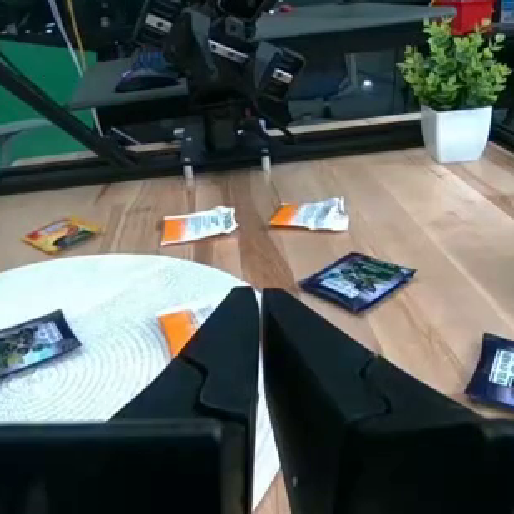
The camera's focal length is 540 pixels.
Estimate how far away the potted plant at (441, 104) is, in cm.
64.5
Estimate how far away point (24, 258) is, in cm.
55.8
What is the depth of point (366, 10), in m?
1.26
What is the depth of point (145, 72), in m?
1.09
